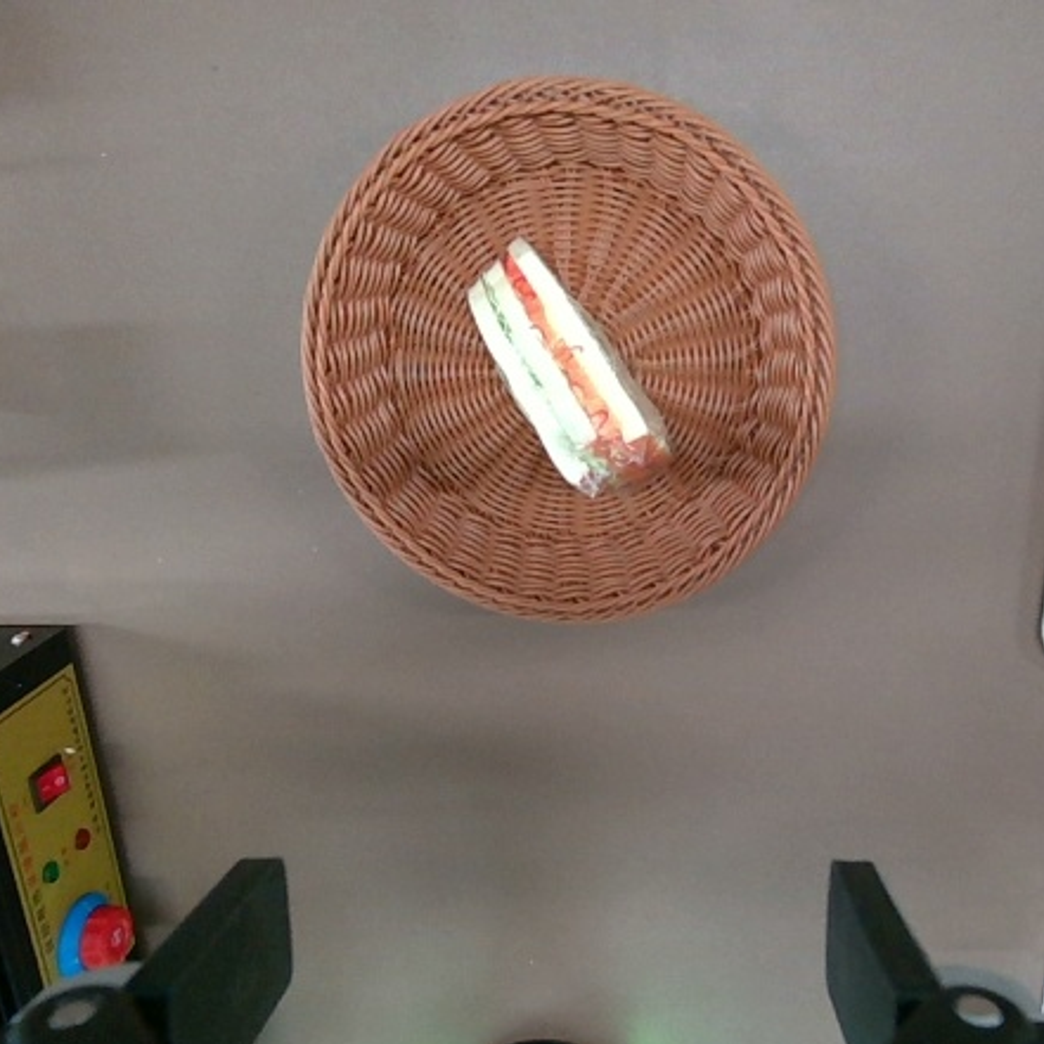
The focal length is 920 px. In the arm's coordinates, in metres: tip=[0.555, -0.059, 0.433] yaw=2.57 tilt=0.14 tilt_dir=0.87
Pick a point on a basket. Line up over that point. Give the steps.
Basket: pixel (656, 218)
Spot straight below the gripper: (621, 457)
Gap right in the picture ≈ 0.023 m
Gap up in the picture ≈ 0.140 m
Picture right, in the arm's axes = (cos(yaw), sin(yaw)) = (cos(2.57), sin(2.57)) = (-0.841, 0.541)
Picture up, in the arm's axes = (-sin(yaw), cos(yaw)) = (-0.541, -0.841)
Move = gap right × picture right + gap up × picture up = 0.023 × (-0.841, 0.541) + 0.140 × (-0.541, -0.841) = (-0.095, -0.105) m
Goal = tip + move = (0.555, -0.059) + (-0.095, -0.105) = (0.460, -0.164) m
Distance to move = √((-0.095)² + (-0.105)²) = 0.142 m
Lined up before moving (within 0.02 m)? 0.142 ≥ 0.02, so no
